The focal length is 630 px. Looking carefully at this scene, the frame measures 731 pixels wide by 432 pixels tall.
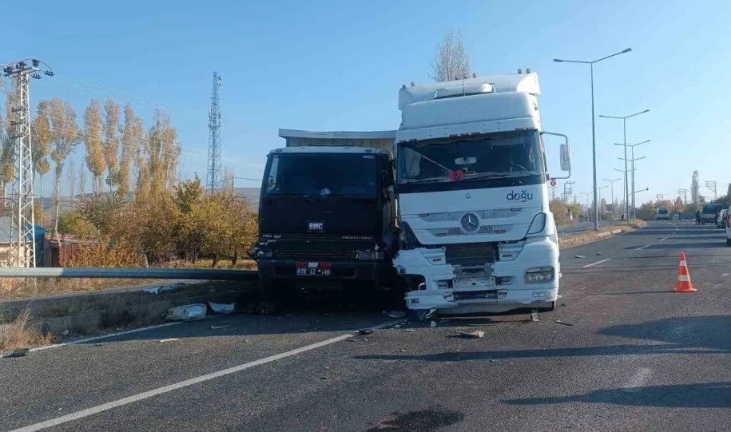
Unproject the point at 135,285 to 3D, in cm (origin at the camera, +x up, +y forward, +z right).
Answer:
(-174, 1581, -575)

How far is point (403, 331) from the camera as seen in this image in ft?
27.8

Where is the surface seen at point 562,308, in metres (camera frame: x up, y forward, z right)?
(-1.53, 10.43, 3.27)

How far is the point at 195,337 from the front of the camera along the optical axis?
8.36 meters

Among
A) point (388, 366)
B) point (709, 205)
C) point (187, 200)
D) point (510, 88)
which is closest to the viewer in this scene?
point (388, 366)

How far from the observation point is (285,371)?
252 inches

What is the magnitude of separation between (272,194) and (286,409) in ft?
16.9

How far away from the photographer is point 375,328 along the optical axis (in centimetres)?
875

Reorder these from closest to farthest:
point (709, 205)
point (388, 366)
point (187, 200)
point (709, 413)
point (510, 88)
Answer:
point (709, 413) → point (388, 366) → point (510, 88) → point (187, 200) → point (709, 205)

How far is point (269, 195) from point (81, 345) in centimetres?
345

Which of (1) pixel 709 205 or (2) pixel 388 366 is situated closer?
(2) pixel 388 366

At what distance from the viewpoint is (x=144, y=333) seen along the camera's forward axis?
874 cm

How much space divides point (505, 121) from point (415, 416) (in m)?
5.11

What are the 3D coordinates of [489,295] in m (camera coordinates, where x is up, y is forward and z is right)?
(-1.08, 8.52, 1.67)

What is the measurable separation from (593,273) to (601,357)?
34.6ft

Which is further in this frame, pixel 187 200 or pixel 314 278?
pixel 187 200

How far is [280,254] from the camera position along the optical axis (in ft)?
31.7

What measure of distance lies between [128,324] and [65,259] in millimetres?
24253

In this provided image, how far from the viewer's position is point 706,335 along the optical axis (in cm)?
788

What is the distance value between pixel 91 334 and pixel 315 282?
10.5ft

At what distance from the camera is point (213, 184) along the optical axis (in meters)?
65.0

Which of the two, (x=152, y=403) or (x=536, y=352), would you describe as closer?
(x=152, y=403)

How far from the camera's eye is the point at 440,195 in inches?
345
